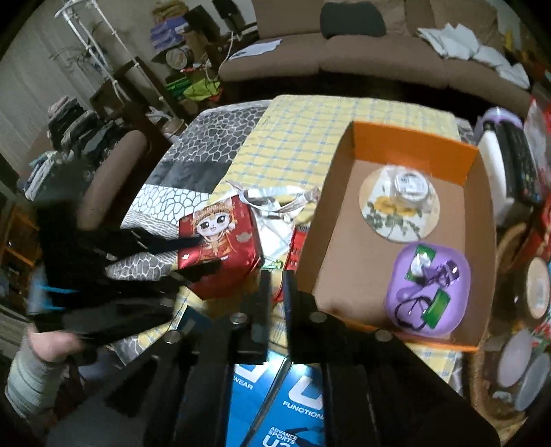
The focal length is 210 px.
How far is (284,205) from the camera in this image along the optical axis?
376 millimetres

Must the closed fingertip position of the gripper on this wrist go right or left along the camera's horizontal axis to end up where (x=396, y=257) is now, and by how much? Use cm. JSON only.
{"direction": "right", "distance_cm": 18.5}

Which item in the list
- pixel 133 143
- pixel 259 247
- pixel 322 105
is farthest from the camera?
pixel 133 143

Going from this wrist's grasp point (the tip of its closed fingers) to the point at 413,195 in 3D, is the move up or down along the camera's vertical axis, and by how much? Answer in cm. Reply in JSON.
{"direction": "up", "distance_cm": 7.8}

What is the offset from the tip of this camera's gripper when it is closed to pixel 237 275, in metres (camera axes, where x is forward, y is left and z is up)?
(0.187, 0.056, -0.046)

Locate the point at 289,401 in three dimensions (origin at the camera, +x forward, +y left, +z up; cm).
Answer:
(18.4, -1.8, -21.3)

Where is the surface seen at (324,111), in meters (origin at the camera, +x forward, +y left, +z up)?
(0.488, -0.132, 0.287)

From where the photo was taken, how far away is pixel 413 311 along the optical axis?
0.762ft

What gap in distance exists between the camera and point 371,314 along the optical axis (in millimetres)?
257

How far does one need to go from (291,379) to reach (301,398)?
2.8 centimetres

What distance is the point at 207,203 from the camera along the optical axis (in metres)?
0.46

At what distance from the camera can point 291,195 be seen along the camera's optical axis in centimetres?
37.0

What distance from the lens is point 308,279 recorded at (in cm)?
27.3

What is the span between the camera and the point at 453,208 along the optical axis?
274 millimetres

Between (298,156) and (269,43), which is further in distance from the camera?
(269,43)

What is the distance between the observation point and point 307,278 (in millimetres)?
270

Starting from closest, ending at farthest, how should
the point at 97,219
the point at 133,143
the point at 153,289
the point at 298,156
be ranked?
1. the point at 153,289
2. the point at 298,156
3. the point at 97,219
4. the point at 133,143

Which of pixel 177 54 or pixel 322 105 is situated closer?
pixel 322 105

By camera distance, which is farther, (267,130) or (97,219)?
(97,219)

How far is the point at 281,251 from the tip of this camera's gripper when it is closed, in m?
0.22

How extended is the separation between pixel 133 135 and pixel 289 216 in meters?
1.06

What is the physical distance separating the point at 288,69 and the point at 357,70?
35.0cm

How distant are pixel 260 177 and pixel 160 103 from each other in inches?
55.63

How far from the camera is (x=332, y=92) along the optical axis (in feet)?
2.99

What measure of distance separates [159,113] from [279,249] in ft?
4.96

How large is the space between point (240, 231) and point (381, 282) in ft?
0.79

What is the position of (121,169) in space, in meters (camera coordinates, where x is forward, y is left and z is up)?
(0.865, 0.787, 0.270)
